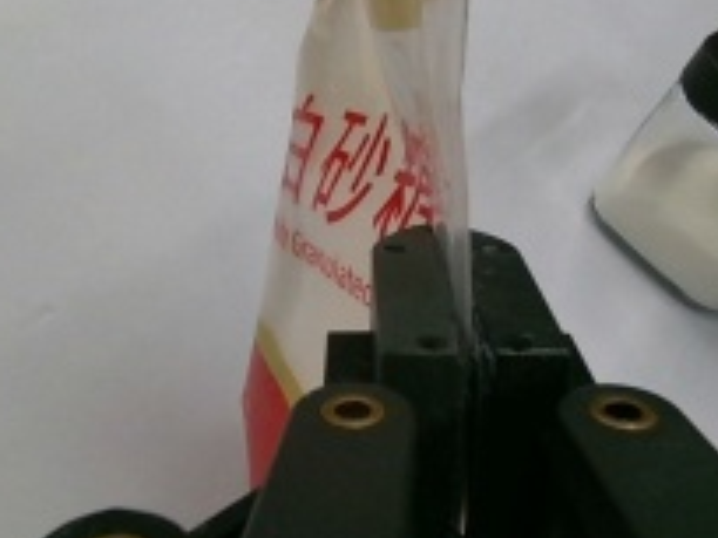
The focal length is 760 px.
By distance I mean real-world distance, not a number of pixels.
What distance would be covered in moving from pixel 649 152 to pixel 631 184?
1.5cm

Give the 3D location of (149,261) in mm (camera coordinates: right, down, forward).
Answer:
(-65, -2, 239)

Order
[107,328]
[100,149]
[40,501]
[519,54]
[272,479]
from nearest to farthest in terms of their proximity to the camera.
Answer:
[272,479], [40,501], [107,328], [100,149], [519,54]

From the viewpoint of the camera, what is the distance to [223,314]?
0.235 m

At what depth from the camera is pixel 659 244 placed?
28.4 cm

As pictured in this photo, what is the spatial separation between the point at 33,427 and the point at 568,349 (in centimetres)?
16.2

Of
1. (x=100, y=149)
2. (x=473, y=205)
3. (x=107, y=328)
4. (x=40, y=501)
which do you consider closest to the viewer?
(x=40, y=501)

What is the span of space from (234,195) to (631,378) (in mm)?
153

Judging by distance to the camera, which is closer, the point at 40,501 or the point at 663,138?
the point at 40,501

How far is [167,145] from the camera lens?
0.881 ft

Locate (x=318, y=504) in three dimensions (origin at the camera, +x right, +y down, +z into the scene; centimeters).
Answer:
(-0.3, 1.9, 6.2)

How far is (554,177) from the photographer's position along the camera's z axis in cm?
31.6

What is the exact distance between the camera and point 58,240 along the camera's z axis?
0.234 m

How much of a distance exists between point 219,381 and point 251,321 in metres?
0.023

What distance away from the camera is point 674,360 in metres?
0.277

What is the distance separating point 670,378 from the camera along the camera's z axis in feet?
0.892

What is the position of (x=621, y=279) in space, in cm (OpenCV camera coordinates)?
(10.1, 0.4, 29.3)

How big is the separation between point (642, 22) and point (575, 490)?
394mm

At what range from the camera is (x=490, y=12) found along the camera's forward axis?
37.6 cm

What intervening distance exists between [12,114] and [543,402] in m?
0.233

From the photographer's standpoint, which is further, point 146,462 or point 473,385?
point 146,462

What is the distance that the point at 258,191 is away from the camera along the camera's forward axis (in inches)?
10.55

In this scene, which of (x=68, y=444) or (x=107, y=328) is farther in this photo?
(x=107, y=328)
